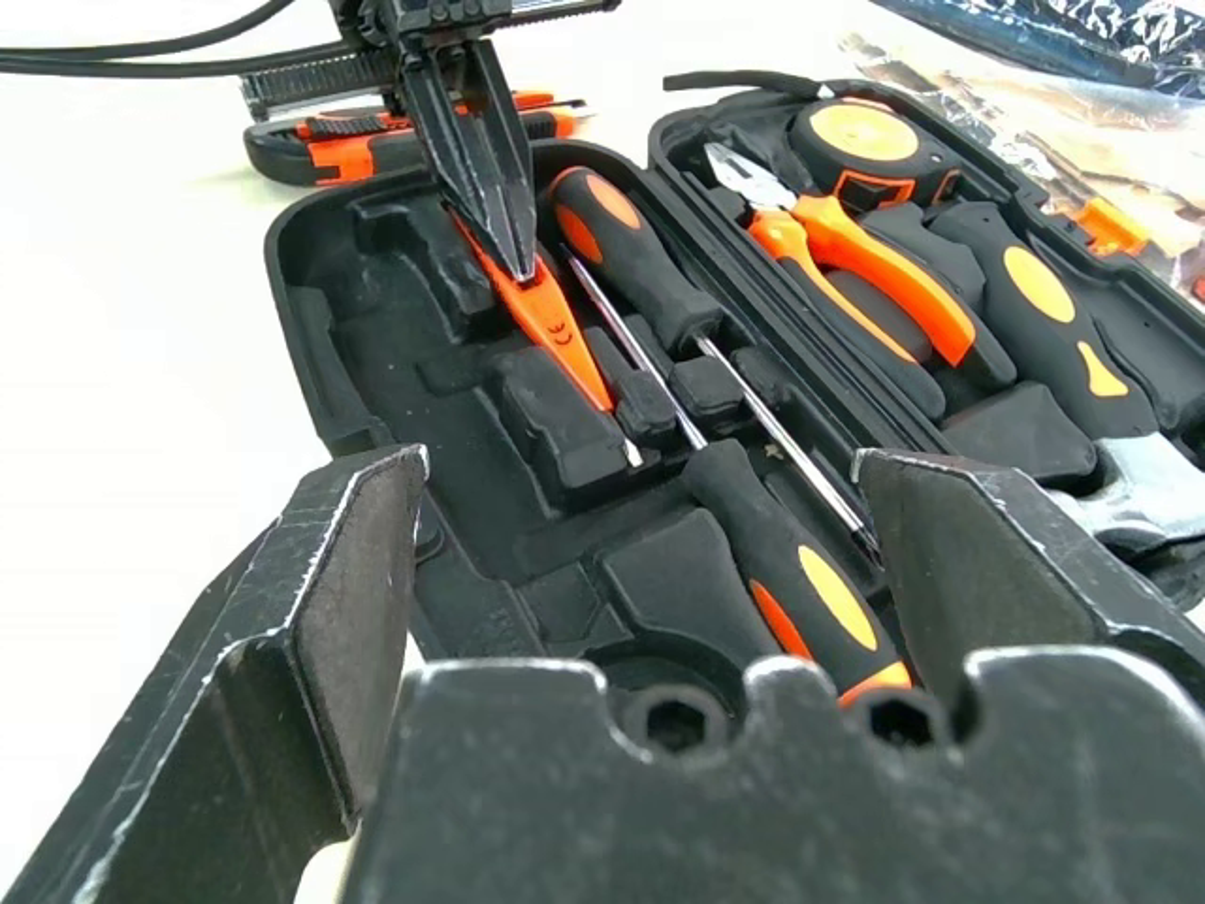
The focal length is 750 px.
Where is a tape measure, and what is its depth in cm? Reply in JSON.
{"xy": [868, 159], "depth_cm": 30.2}
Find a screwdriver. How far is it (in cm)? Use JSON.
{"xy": [814, 611], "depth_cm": 18.8}
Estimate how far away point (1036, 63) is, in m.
0.380
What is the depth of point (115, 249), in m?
0.269
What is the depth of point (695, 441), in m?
0.222
